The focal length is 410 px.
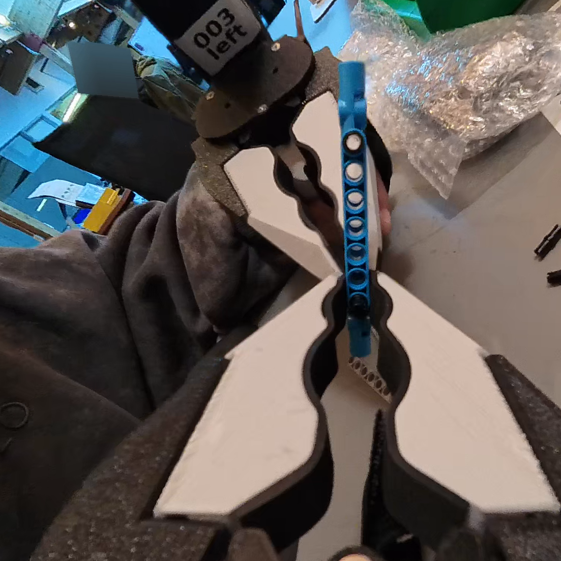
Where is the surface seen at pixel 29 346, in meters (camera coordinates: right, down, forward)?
(-0.199, 0.059, 0.384)

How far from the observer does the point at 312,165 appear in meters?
0.206

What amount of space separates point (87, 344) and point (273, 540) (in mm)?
369

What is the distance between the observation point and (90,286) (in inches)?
16.06

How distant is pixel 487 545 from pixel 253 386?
0.173 feet

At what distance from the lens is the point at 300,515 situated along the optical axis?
6.9 centimetres

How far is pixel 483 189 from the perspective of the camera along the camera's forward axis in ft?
0.763

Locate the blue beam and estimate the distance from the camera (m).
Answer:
[355, 210], 0.121 m

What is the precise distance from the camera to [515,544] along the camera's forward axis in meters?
0.050

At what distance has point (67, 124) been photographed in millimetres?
1267

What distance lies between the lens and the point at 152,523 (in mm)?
64

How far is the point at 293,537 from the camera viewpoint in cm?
7.1

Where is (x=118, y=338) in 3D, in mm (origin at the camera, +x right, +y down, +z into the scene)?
(-142, 58, 411)
